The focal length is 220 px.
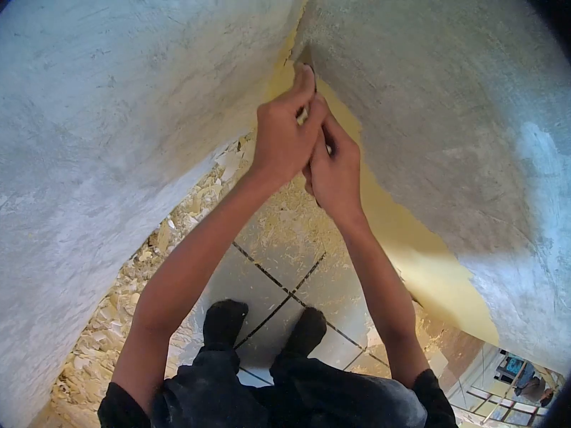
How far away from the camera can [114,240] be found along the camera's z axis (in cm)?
27.9

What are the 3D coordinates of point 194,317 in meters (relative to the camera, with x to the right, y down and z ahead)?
(-0.241, 0.278, 0.506)

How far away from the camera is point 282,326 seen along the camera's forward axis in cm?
54.5

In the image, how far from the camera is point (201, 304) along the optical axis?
512 mm

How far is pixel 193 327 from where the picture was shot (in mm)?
503

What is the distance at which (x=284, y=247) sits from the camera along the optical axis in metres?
0.55

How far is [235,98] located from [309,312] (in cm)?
53.9

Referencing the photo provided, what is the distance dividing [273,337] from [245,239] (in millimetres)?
287

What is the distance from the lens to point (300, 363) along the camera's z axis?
51.4 cm

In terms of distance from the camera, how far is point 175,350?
0.49 m

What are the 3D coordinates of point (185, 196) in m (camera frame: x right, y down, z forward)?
(-0.241, -0.044, 0.493)

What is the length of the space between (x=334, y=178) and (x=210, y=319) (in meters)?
0.48

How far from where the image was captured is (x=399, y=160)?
27.5 cm

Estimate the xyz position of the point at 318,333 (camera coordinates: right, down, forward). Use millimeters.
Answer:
(99, 338, 556)

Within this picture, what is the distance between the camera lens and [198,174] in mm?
448
